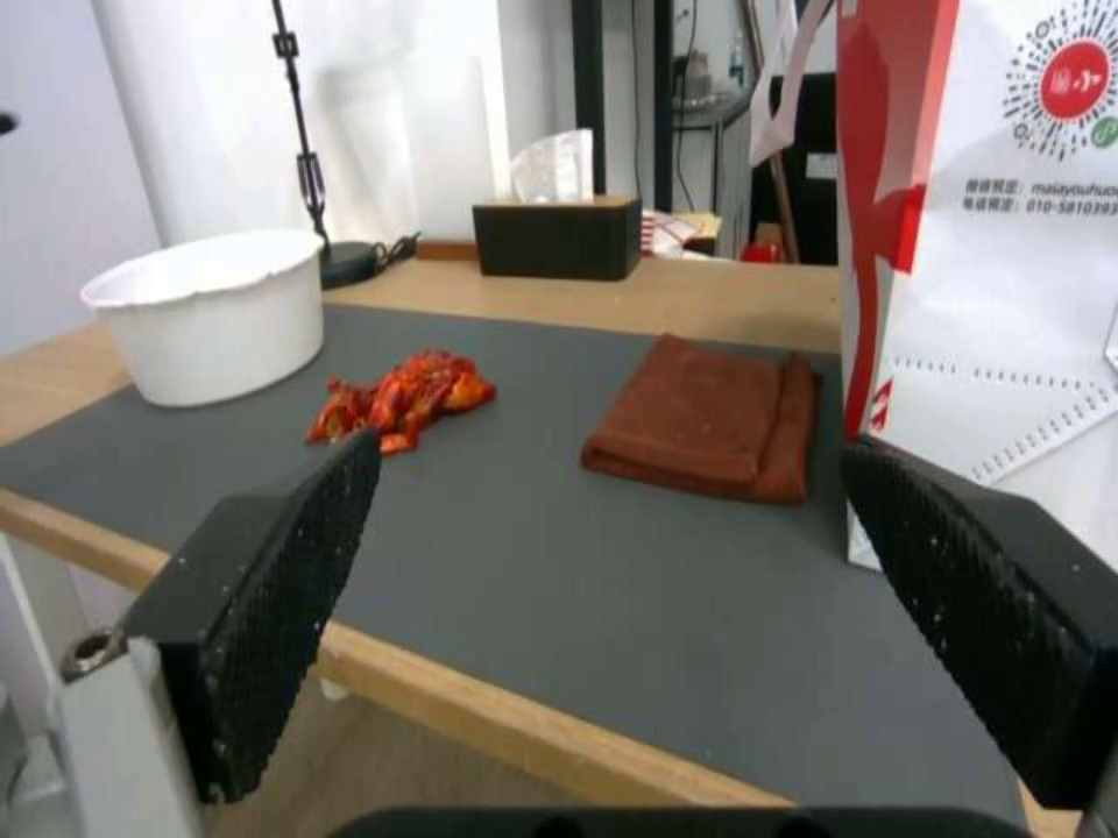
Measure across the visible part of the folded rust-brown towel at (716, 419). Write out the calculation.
Real size ≈ 15.3 cm
Edge pixels: (612, 404), (813, 433)
Apparent size = √((813 - 612)² + (433 - 404)²) = 203 px
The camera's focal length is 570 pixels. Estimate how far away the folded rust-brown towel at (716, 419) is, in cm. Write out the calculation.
Distance = focal length · real size / apparent size = 570 · 15.3 / 203 = 43.0 cm
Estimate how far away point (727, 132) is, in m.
1.878
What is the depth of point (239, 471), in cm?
47.0
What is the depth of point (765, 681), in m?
0.277
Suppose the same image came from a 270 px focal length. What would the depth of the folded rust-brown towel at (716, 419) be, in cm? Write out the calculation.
Distance = focal length · real size / apparent size = 270 · 15.3 / 203 = 20.3 cm
